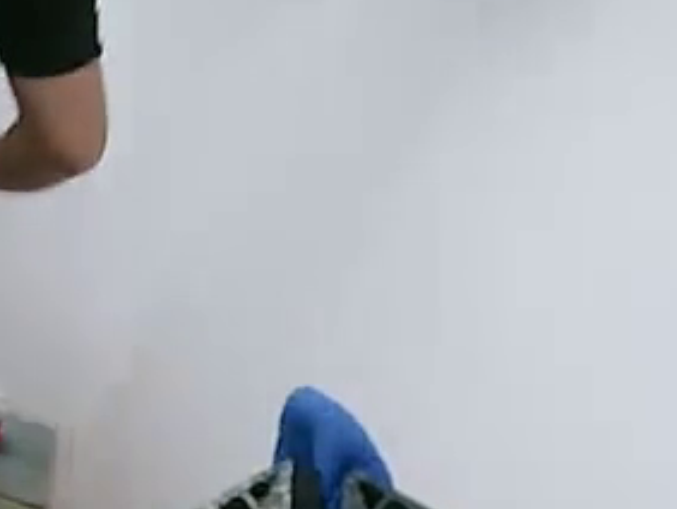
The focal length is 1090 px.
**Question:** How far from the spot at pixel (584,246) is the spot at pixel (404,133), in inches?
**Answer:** It's about 20.1 inches.

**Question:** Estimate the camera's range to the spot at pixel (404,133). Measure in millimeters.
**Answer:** 1491 millimeters, roughly.

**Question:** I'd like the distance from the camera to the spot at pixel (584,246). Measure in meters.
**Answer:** It's roughly 1.029 meters from the lens.

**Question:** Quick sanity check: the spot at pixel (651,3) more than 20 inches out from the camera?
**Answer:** Yes.

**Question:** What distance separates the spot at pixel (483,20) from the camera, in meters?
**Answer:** Looks like 1.441 meters.

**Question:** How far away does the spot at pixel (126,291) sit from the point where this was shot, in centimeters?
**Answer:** Roughly 208.5 centimeters.

